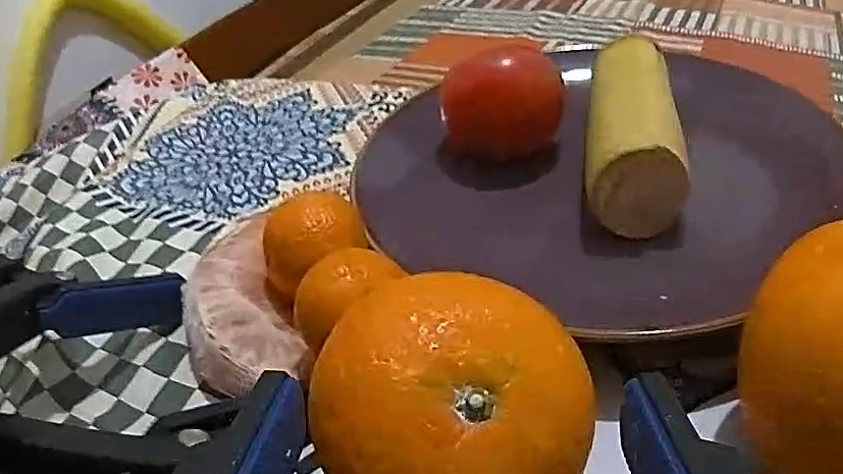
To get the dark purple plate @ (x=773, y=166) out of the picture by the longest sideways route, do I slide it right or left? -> left
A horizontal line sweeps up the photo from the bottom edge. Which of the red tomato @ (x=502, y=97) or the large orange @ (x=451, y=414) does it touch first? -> the large orange
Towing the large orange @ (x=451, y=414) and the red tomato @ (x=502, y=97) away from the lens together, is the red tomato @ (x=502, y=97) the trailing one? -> no
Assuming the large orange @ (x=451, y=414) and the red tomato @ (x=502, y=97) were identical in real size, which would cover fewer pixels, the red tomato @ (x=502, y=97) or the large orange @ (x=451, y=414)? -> the red tomato
